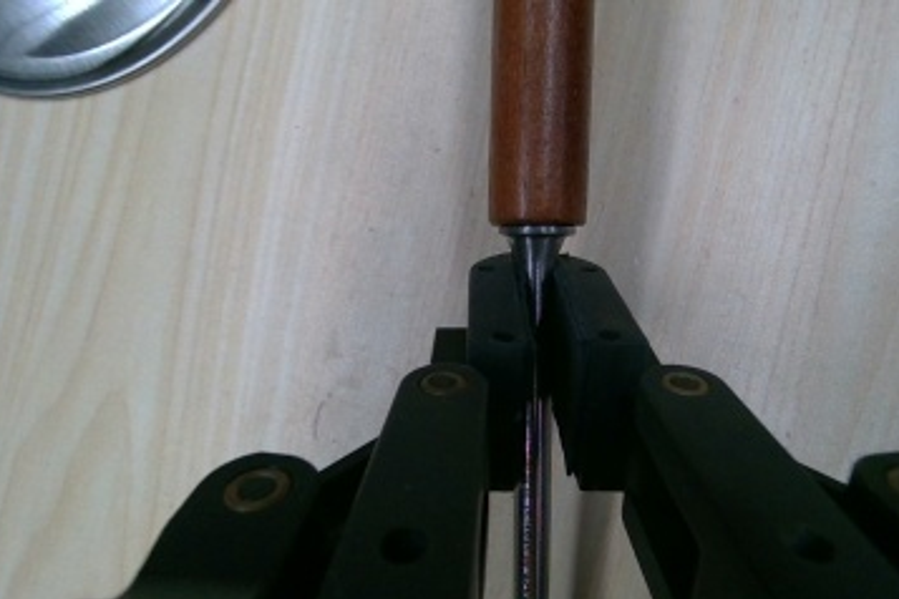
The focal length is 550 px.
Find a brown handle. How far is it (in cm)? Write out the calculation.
Pixel: (542, 36)
Edges: (491, 111), (587, 114)
Apparent size = √((587 − 491)² + (114 − 111)²) = 96 px
Actual size ≈ 1.6 cm
Distance from the camera = focal length × actual size / apparent size = 550 × 1.6 / 96 = 9.2 cm
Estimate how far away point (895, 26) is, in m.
0.117
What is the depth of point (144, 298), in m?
0.148
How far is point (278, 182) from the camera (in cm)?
14.2
